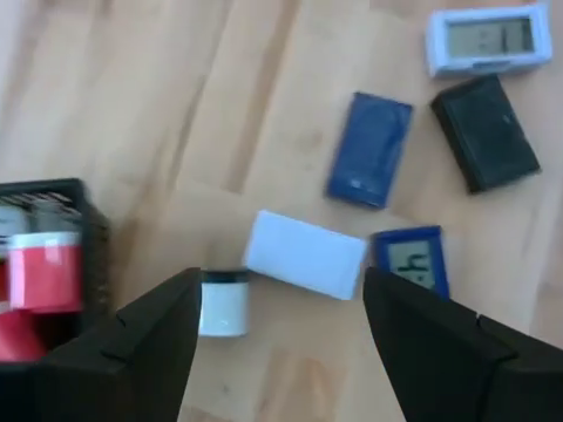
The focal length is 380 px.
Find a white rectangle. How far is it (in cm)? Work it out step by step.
Position in the image: (305, 254)
Opposite edges: (295, 285), (314, 226)
Span in pixels = √((314 - 295)² + (285 - 226)²) = 62 px
Real span ≈ 3.4 cm
Distance = focal length · real span / span in pixels = 380 · 3.4 / 62 = 20.8 cm
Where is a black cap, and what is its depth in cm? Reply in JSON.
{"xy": [225, 276], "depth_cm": 20.0}
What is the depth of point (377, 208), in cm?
21.4
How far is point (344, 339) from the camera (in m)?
0.22
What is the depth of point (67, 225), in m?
0.19
